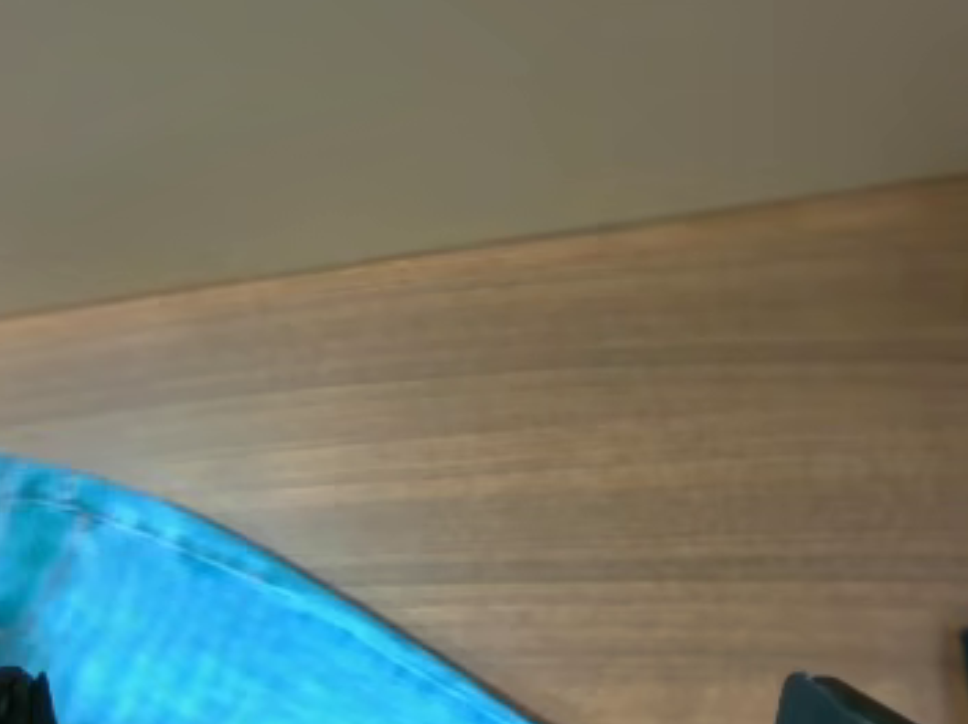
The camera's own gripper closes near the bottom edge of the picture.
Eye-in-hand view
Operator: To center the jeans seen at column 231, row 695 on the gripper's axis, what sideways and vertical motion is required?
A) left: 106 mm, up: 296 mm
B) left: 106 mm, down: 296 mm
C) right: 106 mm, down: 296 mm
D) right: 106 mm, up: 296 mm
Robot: B
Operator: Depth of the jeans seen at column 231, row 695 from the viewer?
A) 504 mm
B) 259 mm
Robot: A
